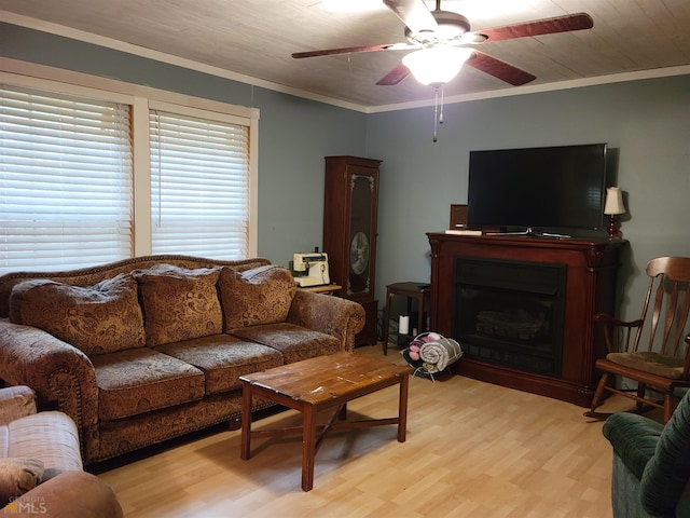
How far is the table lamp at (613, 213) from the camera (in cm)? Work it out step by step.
Endpoints: (617, 186), (613, 237)
Actual span ≈ 36.3 cm
Span in the image = √((617 − 613)² + (237 − 186)²) = 51 px
Focal length ≈ 540 px
Distance from the camera = focal length × actual span ÷ span in the image = 540 × 36.3 ÷ 51 = 384.4 cm
